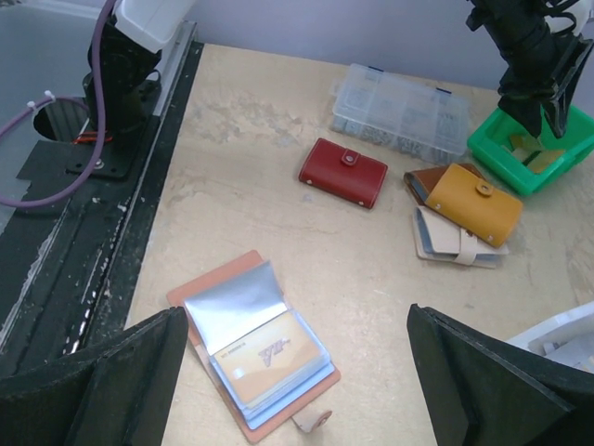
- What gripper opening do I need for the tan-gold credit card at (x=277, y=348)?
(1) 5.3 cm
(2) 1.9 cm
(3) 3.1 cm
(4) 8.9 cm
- 1
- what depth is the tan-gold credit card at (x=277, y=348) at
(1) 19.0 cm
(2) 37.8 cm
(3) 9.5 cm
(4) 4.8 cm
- 2
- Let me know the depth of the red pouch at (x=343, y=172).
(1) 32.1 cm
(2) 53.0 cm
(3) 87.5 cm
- 2
